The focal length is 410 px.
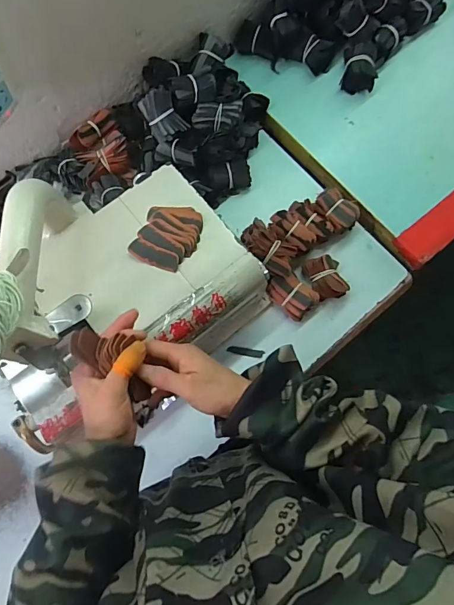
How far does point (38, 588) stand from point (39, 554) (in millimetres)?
24

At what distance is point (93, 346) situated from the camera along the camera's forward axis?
392mm

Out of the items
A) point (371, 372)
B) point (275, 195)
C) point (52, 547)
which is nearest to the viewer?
point (52, 547)

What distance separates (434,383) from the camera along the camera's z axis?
4.715 feet

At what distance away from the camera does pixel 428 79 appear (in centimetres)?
74.4

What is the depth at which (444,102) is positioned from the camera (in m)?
0.726

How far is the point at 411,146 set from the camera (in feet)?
2.369

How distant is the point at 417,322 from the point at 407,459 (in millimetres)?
1239

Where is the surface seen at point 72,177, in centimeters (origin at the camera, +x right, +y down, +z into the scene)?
(-24.9, -20.2, 63.2)

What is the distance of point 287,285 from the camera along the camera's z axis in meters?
0.638

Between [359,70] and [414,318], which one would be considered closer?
[359,70]

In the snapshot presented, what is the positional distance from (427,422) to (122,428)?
0.944 ft

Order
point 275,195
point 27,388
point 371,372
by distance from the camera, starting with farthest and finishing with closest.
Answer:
point 371,372 > point 275,195 > point 27,388

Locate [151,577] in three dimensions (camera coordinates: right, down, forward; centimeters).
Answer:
(-5.8, 20.5, 31.2)

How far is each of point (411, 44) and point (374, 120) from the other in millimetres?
181

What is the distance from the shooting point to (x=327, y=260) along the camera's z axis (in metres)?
0.655

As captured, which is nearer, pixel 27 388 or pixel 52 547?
pixel 52 547

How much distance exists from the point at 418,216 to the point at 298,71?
345 mm

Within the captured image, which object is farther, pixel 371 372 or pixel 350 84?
pixel 371 372

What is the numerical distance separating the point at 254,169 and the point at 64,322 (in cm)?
42.6

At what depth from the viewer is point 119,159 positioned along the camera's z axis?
2.111 feet

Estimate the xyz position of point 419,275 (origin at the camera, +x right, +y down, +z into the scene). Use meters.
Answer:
(0.684, -0.101, 1.493)

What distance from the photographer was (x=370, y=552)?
0.265 meters
